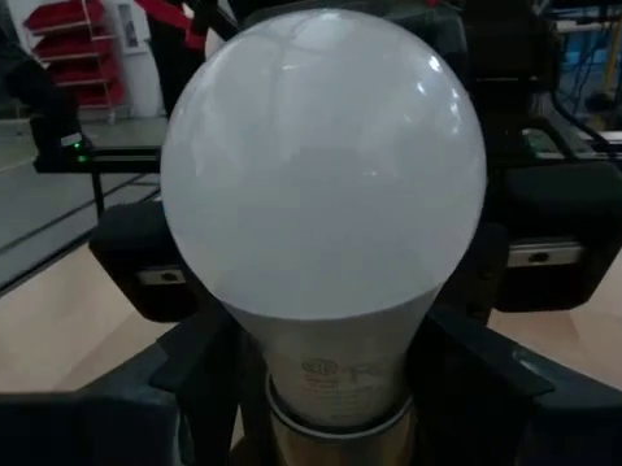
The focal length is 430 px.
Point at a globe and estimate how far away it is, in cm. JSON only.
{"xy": [325, 169], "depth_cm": 6.0}
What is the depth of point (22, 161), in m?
3.010
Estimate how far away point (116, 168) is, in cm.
59.0
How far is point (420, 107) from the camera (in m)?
0.061
